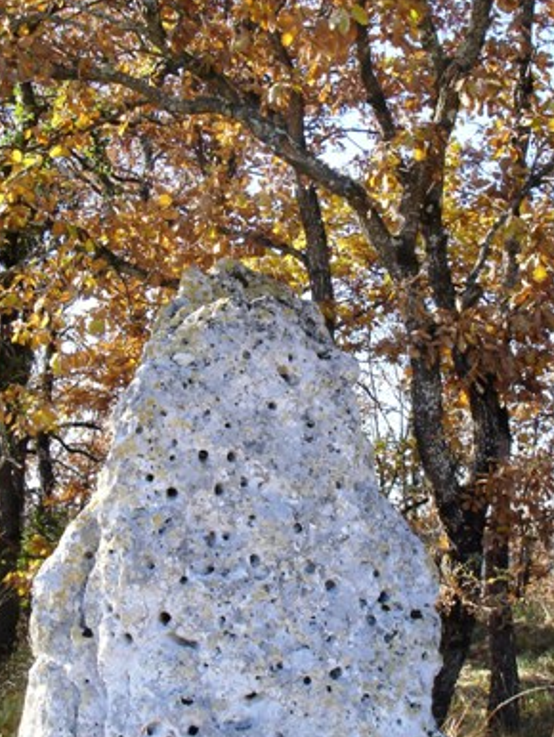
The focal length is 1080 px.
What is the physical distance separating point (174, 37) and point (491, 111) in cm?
251

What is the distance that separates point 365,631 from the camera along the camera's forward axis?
14.9ft

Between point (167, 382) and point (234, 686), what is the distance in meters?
1.29

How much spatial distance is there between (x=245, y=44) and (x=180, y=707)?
322cm

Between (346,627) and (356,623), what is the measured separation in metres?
0.05

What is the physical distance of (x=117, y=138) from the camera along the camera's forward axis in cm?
892

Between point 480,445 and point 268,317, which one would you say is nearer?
point 268,317

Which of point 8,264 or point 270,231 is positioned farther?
point 8,264

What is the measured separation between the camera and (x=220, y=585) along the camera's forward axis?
4411 millimetres

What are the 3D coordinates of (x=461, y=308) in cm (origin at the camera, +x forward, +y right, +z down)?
(628, 105, -34)

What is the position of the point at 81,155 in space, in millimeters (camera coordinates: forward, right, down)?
(8845, -1610, -1752)

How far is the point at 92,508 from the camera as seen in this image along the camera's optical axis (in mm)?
4746

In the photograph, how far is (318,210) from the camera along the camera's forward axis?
7.21 metres

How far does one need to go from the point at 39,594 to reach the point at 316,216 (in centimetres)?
345

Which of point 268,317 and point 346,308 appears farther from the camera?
point 346,308

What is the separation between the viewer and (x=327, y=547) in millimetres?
4587

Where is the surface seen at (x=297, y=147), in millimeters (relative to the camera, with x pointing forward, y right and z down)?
(5816, 106, -1181)

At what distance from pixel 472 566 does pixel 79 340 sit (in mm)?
3401

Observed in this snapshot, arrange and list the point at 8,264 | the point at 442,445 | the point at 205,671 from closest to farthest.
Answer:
1. the point at 205,671
2. the point at 442,445
3. the point at 8,264

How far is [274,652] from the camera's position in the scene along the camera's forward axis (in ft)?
14.4

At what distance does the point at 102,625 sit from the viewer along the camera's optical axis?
438 cm

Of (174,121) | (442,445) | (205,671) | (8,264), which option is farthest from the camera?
(8,264)

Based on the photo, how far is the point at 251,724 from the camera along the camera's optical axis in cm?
434
